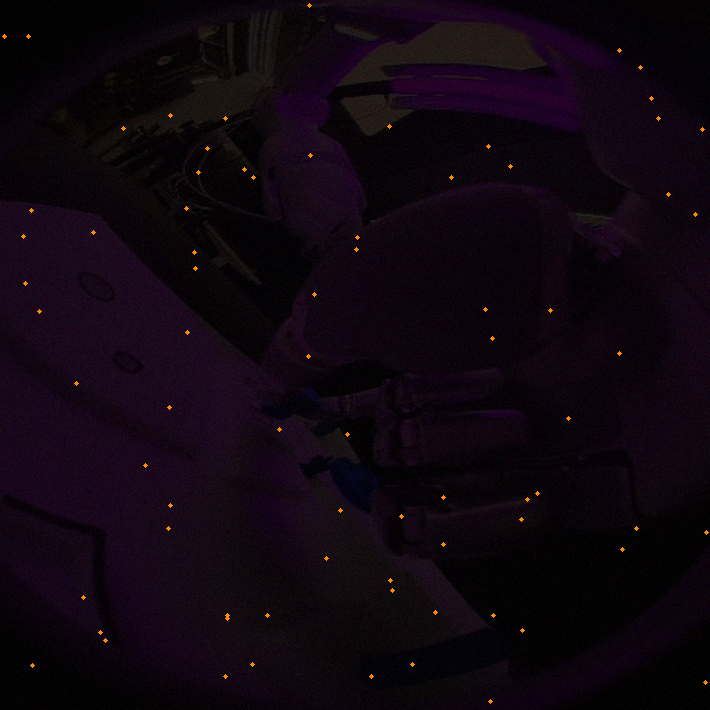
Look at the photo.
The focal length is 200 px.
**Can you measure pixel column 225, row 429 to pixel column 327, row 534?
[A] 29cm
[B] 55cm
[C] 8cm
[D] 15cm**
[C]

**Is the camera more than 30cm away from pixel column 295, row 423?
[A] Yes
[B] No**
[B]

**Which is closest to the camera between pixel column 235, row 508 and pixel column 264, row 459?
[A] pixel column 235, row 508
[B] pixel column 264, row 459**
[A]

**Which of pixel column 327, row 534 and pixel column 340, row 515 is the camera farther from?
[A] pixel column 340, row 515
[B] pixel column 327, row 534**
[A]

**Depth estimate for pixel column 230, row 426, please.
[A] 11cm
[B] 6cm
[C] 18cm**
[A]

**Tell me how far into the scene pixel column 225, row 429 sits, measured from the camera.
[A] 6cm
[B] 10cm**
[B]

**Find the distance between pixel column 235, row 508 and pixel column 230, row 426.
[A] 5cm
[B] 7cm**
[A]

